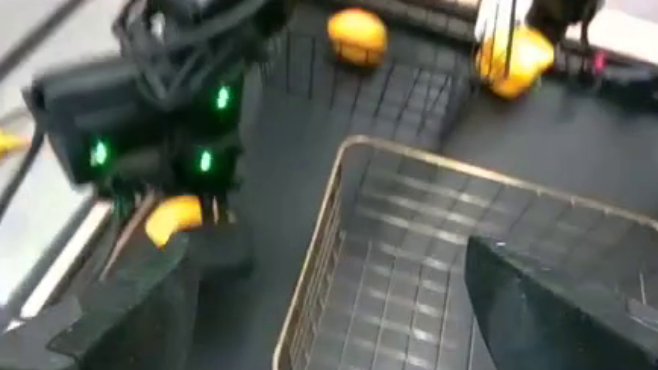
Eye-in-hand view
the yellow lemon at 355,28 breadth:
7.3 centimeters
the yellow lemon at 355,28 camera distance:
61.1 centimeters
